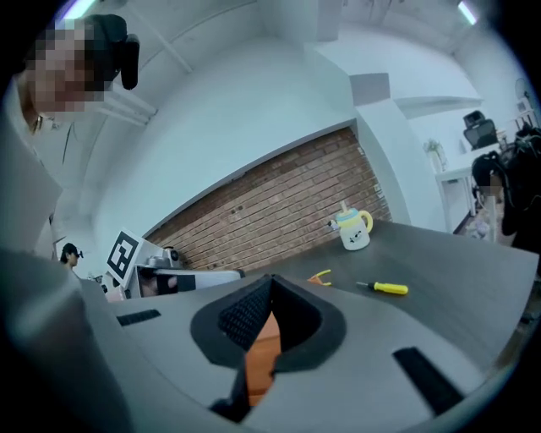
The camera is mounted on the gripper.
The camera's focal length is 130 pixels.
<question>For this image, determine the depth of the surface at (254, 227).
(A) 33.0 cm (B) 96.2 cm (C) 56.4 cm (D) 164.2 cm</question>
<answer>B</answer>
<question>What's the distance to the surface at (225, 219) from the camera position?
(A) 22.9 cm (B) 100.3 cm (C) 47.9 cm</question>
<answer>B</answer>
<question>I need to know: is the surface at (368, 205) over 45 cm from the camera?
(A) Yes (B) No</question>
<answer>A</answer>
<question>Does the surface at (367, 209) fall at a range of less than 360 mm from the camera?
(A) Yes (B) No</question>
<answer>B</answer>
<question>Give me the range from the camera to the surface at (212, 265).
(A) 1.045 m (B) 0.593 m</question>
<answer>A</answer>
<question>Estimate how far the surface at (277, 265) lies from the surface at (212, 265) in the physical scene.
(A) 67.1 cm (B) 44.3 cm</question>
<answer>A</answer>
